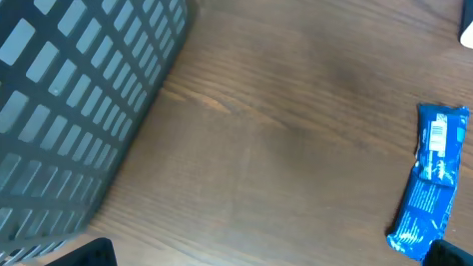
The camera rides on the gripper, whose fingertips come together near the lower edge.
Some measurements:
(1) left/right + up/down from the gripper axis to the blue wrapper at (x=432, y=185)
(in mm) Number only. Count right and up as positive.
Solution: [+192, -138]
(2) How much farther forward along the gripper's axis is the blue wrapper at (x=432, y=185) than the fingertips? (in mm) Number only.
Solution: 245
